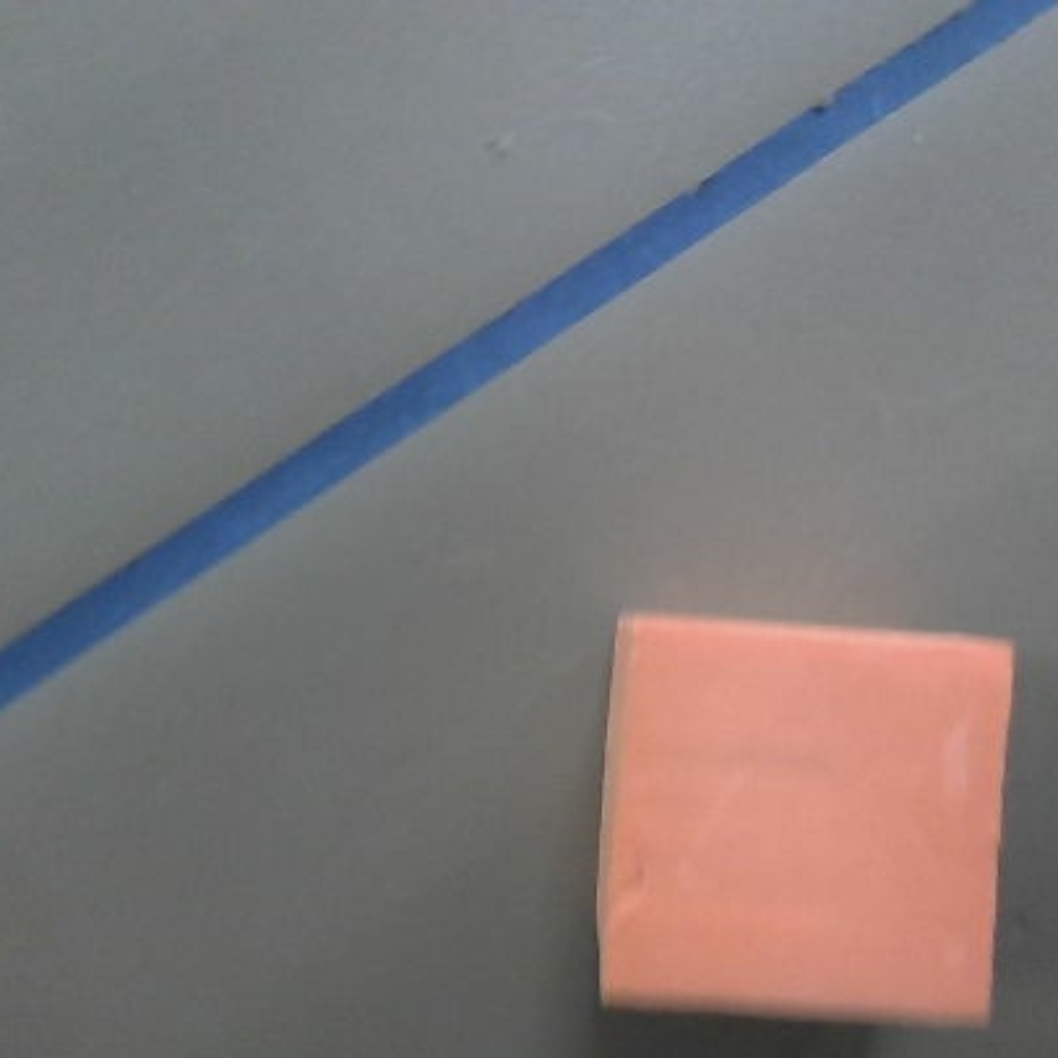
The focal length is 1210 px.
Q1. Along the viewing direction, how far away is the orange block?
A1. 19.0 cm or so.

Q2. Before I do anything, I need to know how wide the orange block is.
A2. That'd be about 6.2 cm.

